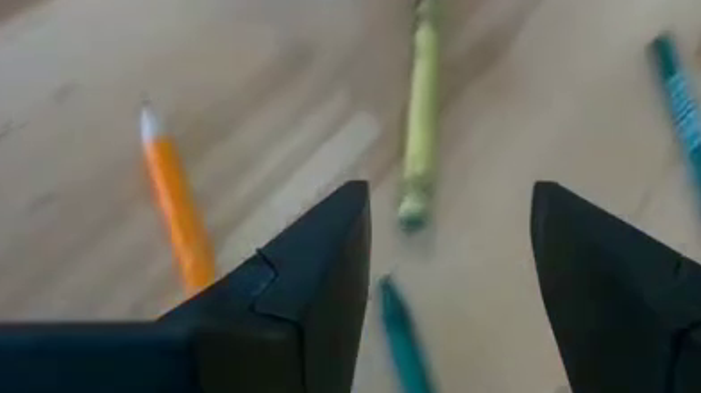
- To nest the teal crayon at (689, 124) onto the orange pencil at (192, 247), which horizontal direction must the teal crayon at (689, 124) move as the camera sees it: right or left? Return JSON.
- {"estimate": "left"}
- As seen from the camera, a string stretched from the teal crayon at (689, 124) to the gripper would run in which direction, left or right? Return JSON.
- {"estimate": "left"}
